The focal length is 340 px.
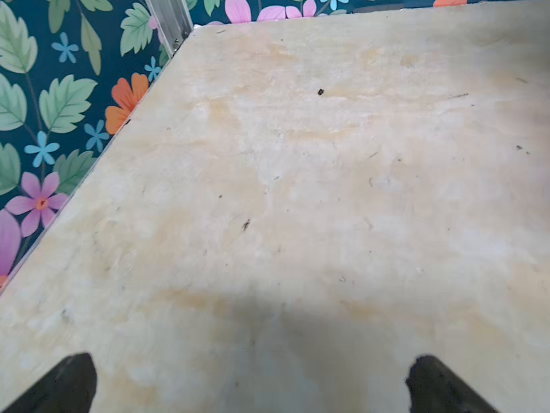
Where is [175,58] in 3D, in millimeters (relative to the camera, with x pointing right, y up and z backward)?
(-130, 180, -417)

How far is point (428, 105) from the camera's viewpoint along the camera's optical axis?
271mm

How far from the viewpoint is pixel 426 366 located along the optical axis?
0.09m

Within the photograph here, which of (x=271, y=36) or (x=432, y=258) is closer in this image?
(x=432, y=258)

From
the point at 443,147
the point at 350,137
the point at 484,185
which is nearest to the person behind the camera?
the point at 484,185

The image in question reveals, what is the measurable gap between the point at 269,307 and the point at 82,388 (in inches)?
5.05

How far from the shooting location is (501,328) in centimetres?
17.4

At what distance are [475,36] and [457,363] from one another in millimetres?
284

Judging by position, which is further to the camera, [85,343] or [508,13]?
[508,13]

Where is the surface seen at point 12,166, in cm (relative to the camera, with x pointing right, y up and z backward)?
(-24.8, 3.6, -30.2)

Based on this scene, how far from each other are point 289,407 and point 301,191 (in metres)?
0.13

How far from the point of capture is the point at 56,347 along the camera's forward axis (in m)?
0.21

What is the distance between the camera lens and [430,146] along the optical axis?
24.7cm

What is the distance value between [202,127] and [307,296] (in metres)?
0.19

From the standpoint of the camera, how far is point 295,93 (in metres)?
0.32

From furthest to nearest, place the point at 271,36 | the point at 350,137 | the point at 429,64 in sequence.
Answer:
the point at 271,36 > the point at 429,64 > the point at 350,137

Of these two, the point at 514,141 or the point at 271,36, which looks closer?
the point at 514,141

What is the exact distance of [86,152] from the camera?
1.226 feet

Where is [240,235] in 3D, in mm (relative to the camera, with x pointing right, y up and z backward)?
(-25, -18, -232)

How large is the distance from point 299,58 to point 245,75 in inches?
2.39

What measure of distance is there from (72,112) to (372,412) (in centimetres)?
37.5

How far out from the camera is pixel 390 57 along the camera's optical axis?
0.32m

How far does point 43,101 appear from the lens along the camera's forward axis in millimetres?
320
